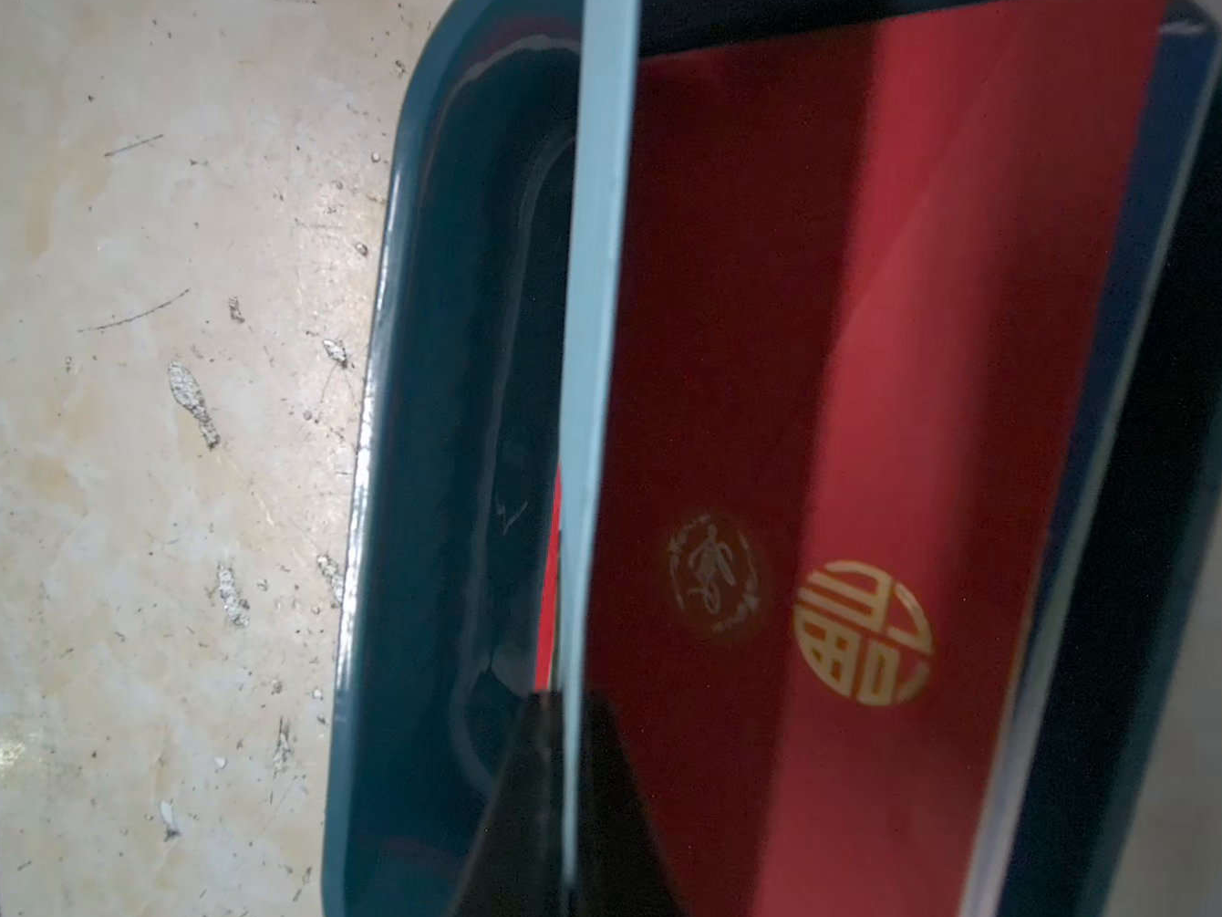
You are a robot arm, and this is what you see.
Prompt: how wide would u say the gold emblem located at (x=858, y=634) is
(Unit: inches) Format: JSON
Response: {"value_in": 0.9}

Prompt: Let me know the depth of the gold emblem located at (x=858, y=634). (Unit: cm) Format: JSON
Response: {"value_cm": 11.4}

